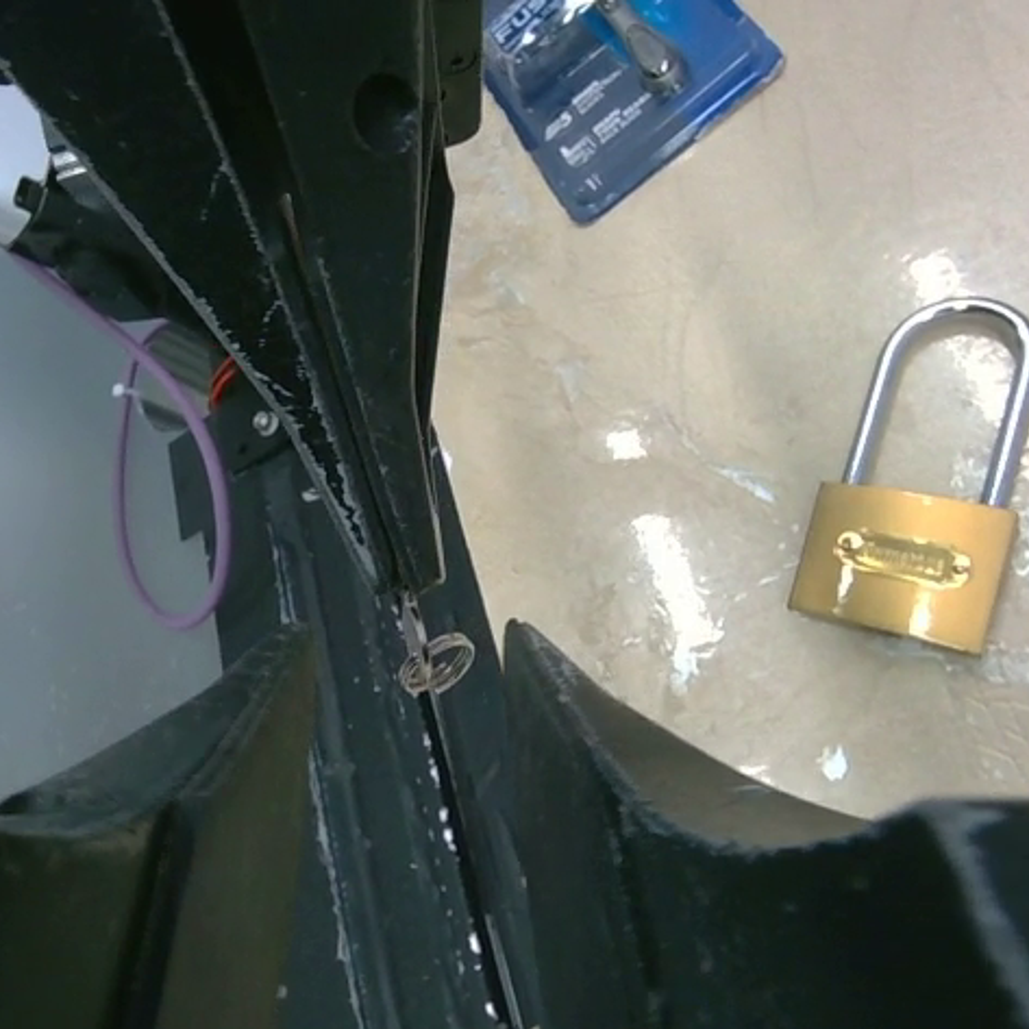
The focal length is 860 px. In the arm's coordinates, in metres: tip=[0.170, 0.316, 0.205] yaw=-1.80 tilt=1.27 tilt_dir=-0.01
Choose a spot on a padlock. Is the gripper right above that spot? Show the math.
Padlock: pixel (897, 560)
Where the gripper would land: (422, 643)
Gap right in the image ~ 0.064 m
Gap up in the image ~ 0.047 m
Image right, in the arm's axes = (cos(yaw), sin(yaw)) = (cos(-1.80), sin(-1.80)) = (-0.227, -0.974)
Image up, in the arm's axes = (-sin(yaw), cos(yaw)) = (0.974, -0.227)
Move = gap right * image right + gap up * image up = 0.064 * (-0.227, -0.974) + 0.047 * (0.974, -0.227) = (0.031, -0.073) m
Goal = tip + move = (0.170, 0.316) + (0.031, -0.073) = (0.201, 0.243) m
Length of the move = sqrt(0.031**2 + (-0.073)**2) = 0.079 m
Lined up (within 0.02 m)? 0.079 >= 0.02, so no
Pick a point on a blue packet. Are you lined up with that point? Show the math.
Blue packet: pixel (605, 85)
Where the gripper would land: (422, 643)
Gap right in the image ~ -0.016 m, after correcting for the viewing angle (in raw pixels, the point is right of the landing spot)
Gap up in the image ~ 0.287 m
Image right, in the arm's axes = (cos(yaw), sin(yaw)) = (cos(-1.80), sin(-1.80)) = (-0.227, -0.974)
Image up, in the arm's axes = (-sin(yaw), cos(yaw)) = (0.974, -0.227)
Move = gap right * image right + gap up * image up = -0.016 * (-0.227, -0.974) + 0.287 * (0.974, -0.227) = (0.283, -0.050) m
Goal = tip + move = (0.170, 0.316) + (0.283, -0.050) = (0.453, 0.266) m
Length of the move = sqrt(0.283**2 + (-0.050)**2) = 0.287 m
Lined up (within 0.02 m)? 0.287 >= 0.02, so no
